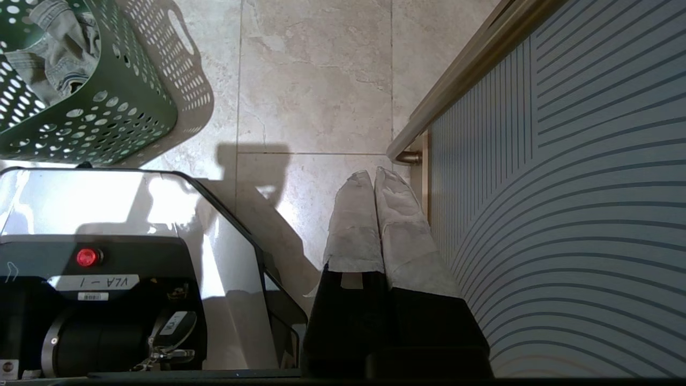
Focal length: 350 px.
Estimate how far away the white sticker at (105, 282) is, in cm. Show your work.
Actual size ≈ 12.4 cm
Opposite edges: (49, 283), (138, 282)
Apparent size = √((138 − 49)² + (283 − 282)²) = 89 px
Depth = focal length × actual size ÷ apparent size = 350 × 12.4 ÷ 89 = 48.8 cm
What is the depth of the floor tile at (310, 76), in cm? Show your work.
Actual size ≈ 32.1 cm
Opposite edges: (240, 76), (390, 76)
Apparent size = 390 − 240 = 150 px
Depth = focal length × actual size ÷ apparent size = 350 × 32.1 ÷ 150 = 74.9 cm
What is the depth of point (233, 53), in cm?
73.7
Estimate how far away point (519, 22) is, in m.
0.204
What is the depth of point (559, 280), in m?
0.269
